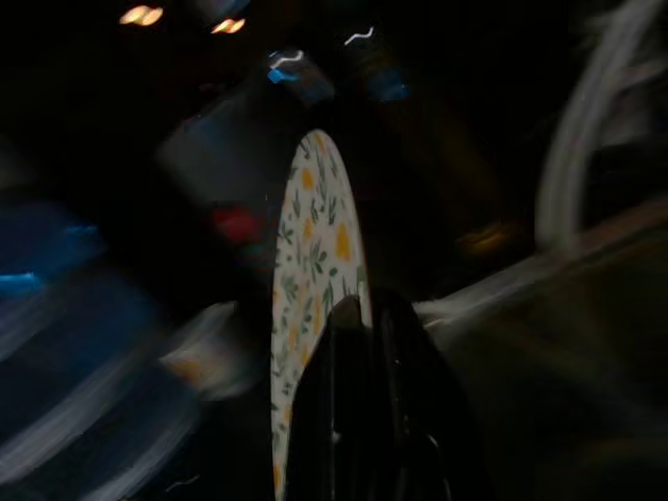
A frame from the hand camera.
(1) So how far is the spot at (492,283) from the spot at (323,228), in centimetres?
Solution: 25 cm
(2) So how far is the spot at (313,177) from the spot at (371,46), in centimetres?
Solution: 26 cm
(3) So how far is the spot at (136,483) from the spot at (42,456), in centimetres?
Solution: 9 cm
